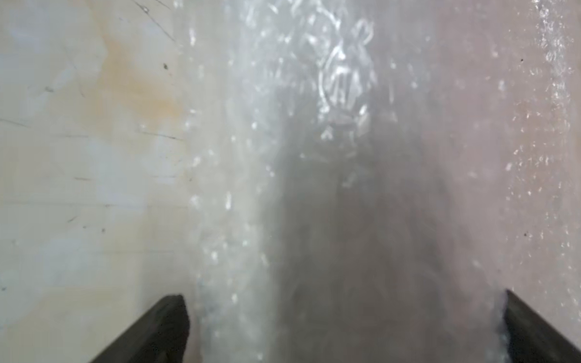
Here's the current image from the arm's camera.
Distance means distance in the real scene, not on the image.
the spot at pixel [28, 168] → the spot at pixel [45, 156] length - 0.2 inches.
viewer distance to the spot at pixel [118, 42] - 4.6 inches.
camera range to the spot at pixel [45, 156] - 4.4 inches.
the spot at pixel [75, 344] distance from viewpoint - 4.8 inches.
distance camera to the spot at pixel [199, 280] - 5.3 inches.
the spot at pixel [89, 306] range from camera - 4.8 inches.
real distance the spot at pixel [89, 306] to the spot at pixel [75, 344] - 0.4 inches.
